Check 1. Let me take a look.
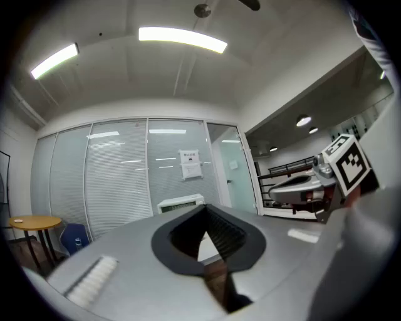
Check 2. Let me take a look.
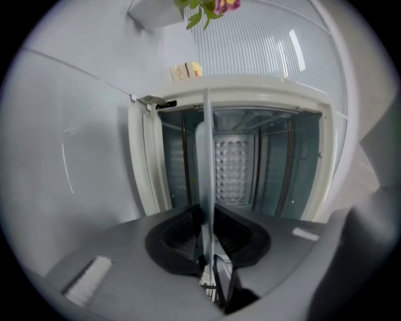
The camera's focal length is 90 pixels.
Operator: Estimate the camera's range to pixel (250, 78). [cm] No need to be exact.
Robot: 8cm
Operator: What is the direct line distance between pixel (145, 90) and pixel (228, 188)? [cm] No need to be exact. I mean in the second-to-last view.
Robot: 305cm
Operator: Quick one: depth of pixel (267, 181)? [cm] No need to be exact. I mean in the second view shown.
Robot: 25cm
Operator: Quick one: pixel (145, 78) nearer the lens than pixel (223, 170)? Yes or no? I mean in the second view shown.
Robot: yes
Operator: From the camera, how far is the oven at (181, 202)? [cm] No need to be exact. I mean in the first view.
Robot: 74cm
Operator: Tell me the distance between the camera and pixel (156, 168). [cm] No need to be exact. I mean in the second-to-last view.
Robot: 129cm
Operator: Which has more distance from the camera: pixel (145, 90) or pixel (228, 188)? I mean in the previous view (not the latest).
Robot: pixel (228, 188)
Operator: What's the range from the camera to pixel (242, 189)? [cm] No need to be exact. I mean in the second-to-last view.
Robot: 209cm
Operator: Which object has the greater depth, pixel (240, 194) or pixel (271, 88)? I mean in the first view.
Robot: pixel (240, 194)
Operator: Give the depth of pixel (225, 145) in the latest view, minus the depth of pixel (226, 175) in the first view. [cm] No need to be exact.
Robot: -218cm
